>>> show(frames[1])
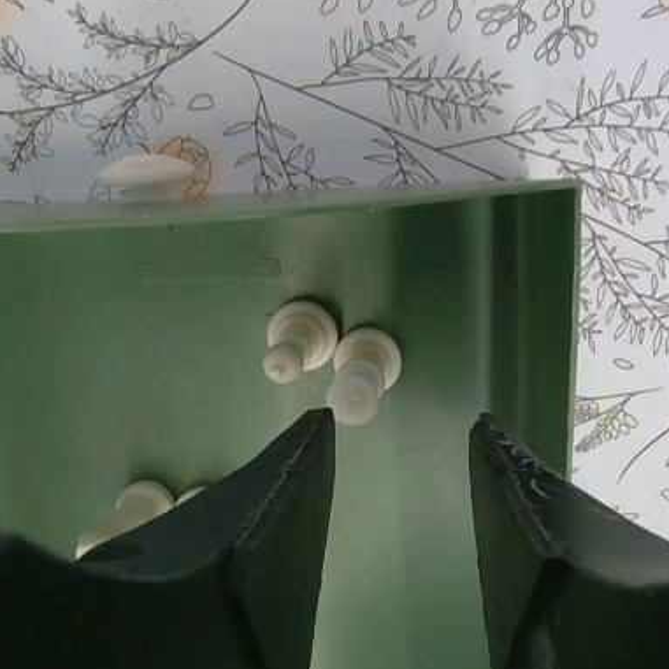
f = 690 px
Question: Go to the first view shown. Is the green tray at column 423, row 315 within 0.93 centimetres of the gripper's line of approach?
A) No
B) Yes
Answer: A

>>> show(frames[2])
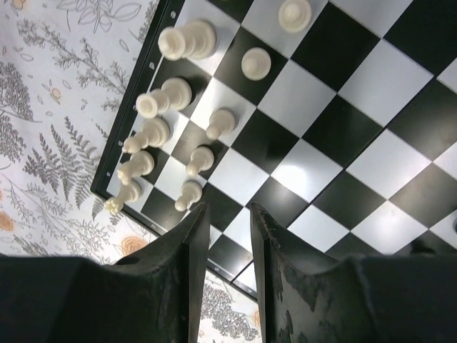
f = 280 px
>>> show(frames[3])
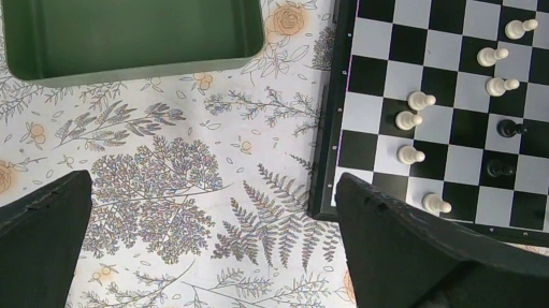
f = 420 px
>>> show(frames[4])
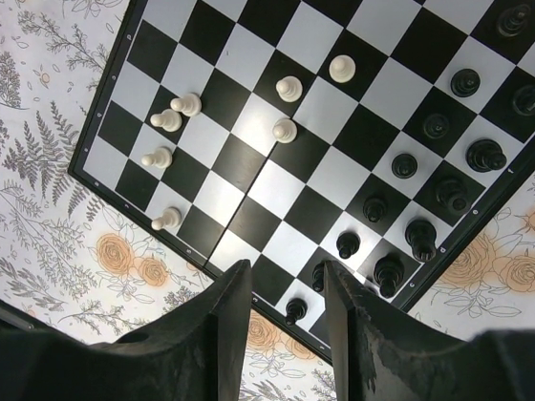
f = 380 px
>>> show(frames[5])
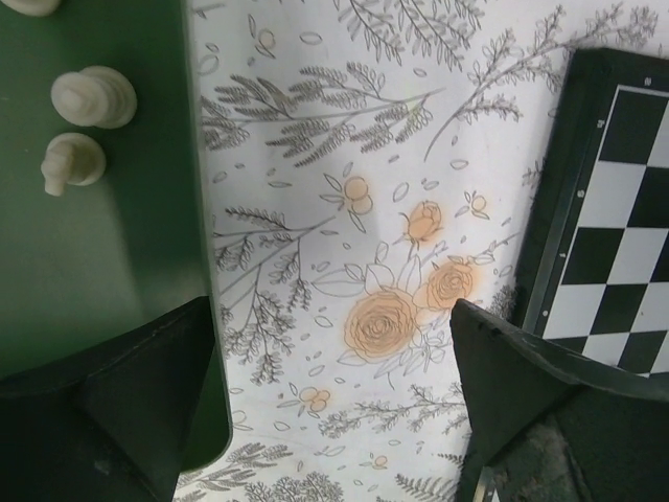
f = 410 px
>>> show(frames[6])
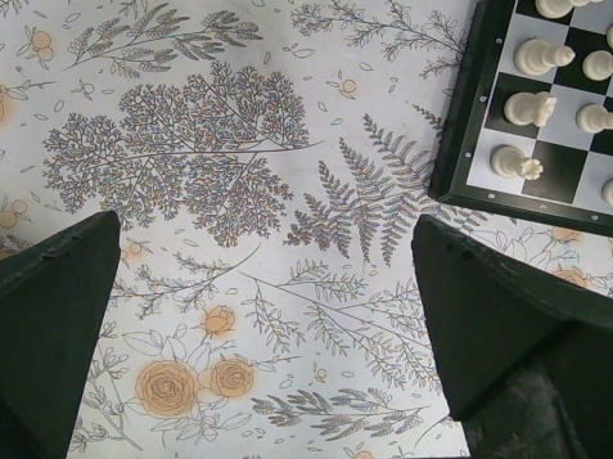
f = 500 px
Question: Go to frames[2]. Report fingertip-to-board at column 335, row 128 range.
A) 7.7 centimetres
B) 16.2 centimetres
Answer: A

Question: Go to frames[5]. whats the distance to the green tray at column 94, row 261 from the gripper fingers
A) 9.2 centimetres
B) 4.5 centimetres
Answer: A

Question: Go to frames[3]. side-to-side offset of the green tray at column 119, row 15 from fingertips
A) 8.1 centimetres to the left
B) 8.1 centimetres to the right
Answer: A

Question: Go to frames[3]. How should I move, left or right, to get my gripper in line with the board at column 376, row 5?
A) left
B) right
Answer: B

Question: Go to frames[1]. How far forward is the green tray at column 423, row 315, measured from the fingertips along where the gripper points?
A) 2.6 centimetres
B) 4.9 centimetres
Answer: B

